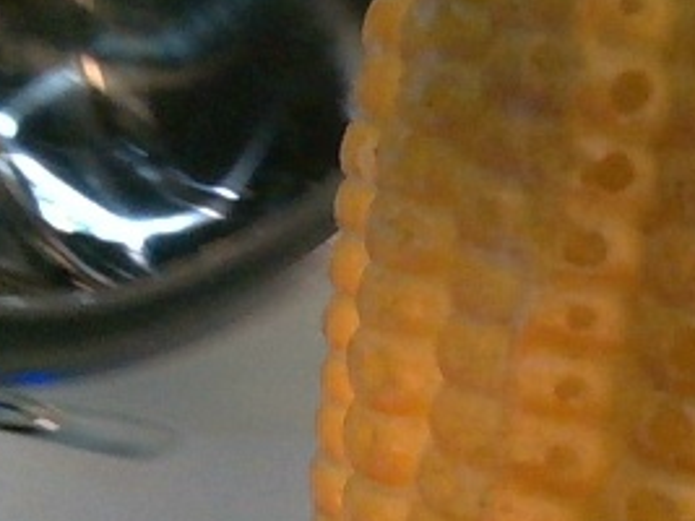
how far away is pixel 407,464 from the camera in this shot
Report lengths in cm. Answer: Around 6.4 cm
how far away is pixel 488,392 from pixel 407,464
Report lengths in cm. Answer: Around 0.8 cm
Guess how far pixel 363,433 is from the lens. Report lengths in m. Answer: Around 0.066 m
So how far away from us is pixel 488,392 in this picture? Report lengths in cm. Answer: Around 6.0 cm
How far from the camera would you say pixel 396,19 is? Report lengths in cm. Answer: Around 6.8 cm
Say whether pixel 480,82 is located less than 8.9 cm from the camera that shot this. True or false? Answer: True
